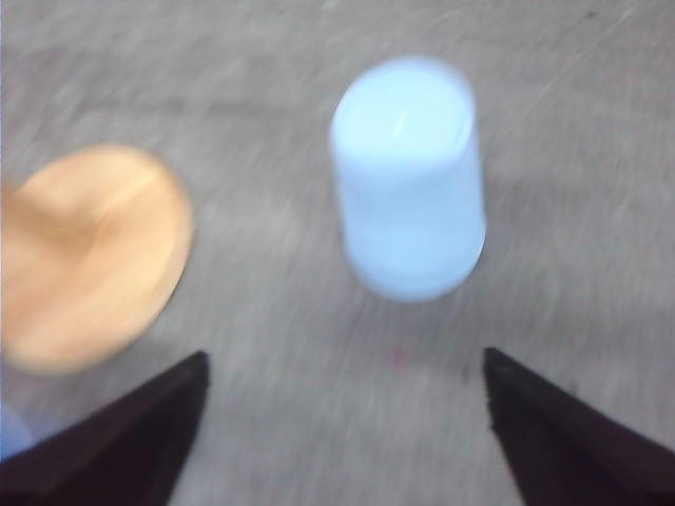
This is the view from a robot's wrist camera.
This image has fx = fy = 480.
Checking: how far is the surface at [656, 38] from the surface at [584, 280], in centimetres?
17.6 centimetres
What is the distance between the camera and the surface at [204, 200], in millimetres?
324 millimetres
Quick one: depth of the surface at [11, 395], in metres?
0.297 metres
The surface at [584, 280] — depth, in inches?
10.3 inches
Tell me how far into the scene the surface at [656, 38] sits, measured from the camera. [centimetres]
30.9 centimetres
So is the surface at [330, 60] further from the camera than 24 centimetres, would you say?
yes
